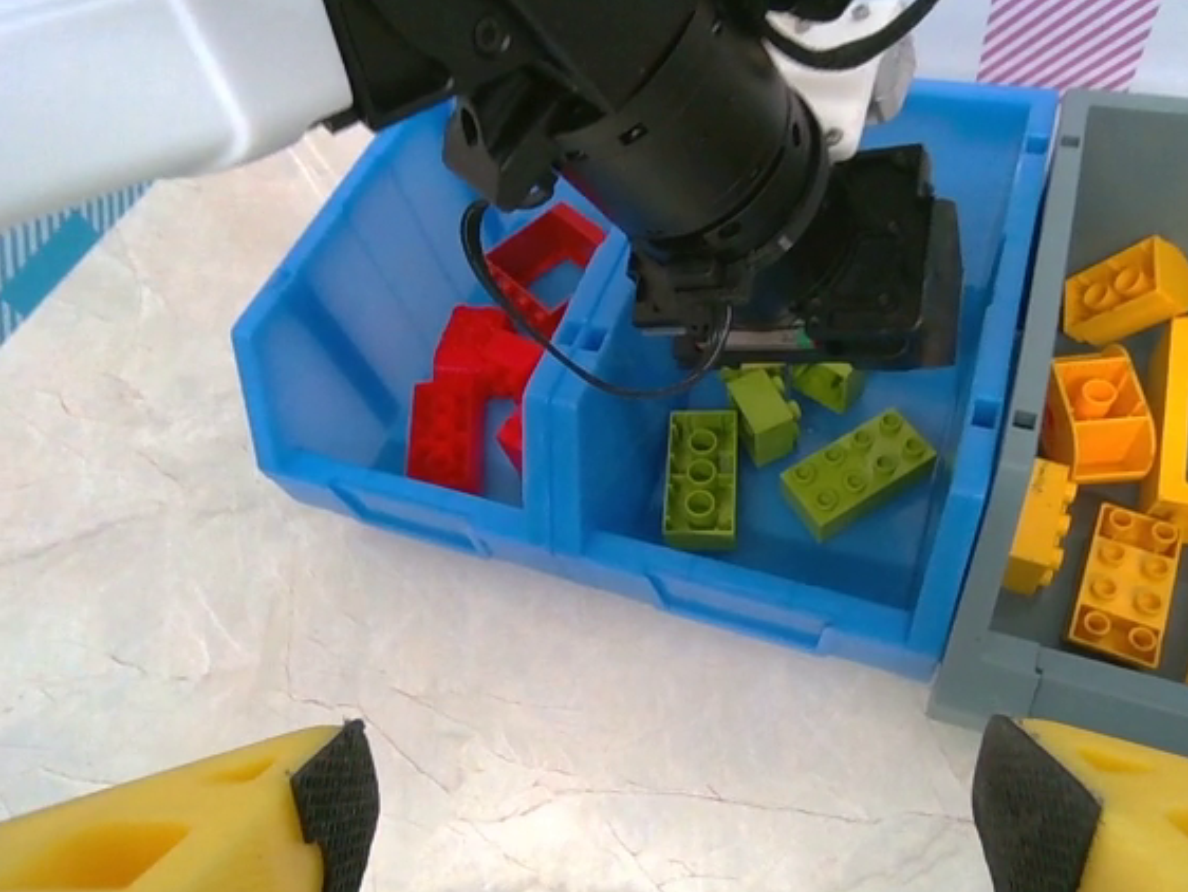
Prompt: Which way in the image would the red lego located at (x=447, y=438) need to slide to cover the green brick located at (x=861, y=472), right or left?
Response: Right.

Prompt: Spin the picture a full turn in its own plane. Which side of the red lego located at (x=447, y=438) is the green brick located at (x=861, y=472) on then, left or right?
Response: Right.

